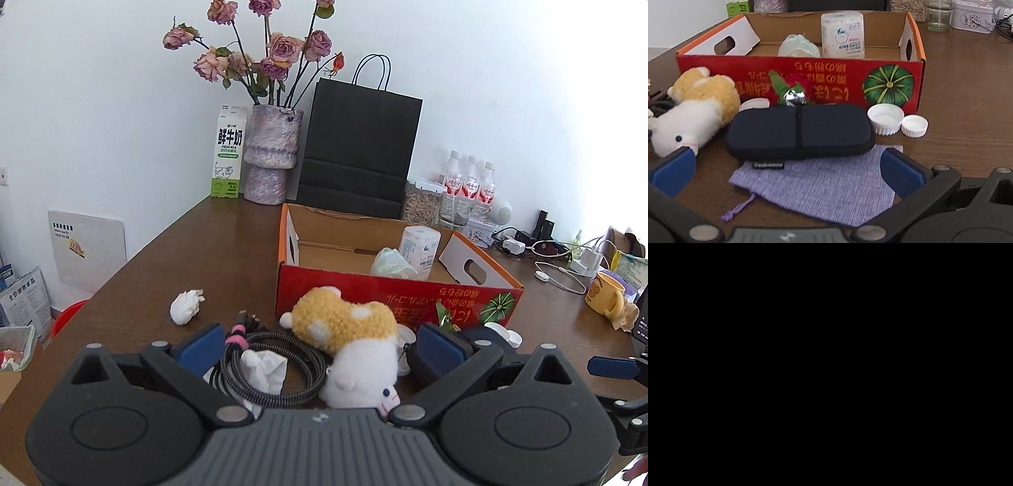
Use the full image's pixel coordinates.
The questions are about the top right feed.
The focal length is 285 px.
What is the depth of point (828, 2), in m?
0.70
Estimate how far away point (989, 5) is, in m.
0.58
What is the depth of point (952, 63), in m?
0.42
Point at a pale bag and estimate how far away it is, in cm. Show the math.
Position in the image: (799, 46)
Endpoints: (780, 45), (817, 46)
Apparent span = sqrt((817 - 780)**2 + (46 - 45)**2) = 37 px
Physical span ~ 5.3 cm
Depth = focal length * physical span / apparent span = 285 * 5.3 / 37 = 40.8 cm
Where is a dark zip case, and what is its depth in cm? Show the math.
Position in the image: (800, 131)
Endpoints: (726, 133), (872, 130)
Apparent span = sqrt((872 - 726)**2 + (133 - 130)**2) = 146 px
Physical span ~ 13.9 cm
Depth = focal length * physical span / apparent span = 285 * 13.9 / 146 = 27.1 cm
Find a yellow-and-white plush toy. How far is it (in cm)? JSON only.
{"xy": [697, 112], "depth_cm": 28.8}
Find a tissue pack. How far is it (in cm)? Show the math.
Position in the image: (843, 34)
Endpoints: (821, 35), (864, 34)
Apparent span = sqrt((864 - 821)**2 + (35 - 34)**2) = 43 px
Physical span ~ 6.7 cm
Depth = focal length * physical span / apparent span = 285 * 6.7 / 43 = 44.4 cm
